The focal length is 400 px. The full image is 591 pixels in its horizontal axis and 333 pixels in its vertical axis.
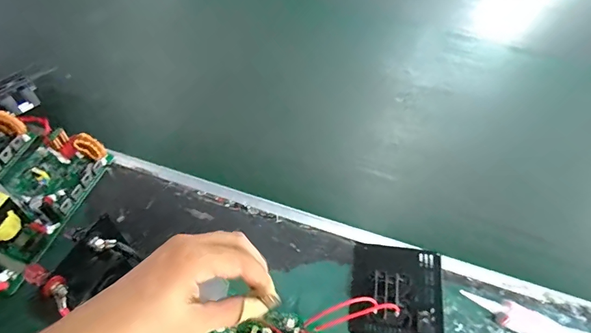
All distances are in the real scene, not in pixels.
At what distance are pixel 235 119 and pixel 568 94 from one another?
1166 mm

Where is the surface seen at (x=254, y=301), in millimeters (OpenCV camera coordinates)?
(-32, 101, 296)

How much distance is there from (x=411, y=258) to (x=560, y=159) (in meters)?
1.390

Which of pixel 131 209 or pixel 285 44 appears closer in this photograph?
pixel 131 209

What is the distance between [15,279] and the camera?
395mm

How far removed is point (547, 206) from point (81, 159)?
1.612 meters

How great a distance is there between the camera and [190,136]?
60.67 inches

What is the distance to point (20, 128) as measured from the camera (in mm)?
477

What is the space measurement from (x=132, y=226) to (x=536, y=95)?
148.8 centimetres

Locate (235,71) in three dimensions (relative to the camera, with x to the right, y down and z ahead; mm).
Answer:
(-215, -330, 1384)

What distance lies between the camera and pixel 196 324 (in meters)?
0.274

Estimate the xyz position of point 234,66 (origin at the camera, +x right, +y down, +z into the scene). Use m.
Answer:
(-0.217, -0.344, 1.367)

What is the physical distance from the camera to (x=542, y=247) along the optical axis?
1602mm

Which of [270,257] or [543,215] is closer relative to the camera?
[270,257]

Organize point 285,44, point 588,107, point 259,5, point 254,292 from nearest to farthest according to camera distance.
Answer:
point 254,292
point 259,5
point 285,44
point 588,107

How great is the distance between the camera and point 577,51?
4.567 ft

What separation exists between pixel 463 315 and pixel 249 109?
1153 millimetres

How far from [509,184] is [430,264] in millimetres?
1311

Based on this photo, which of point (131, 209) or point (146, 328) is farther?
point (131, 209)

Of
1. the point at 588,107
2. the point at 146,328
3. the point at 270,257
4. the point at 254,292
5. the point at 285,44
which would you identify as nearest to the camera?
the point at 146,328

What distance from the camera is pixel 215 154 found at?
156.2cm

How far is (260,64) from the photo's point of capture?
4.509ft

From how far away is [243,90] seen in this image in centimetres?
140.3
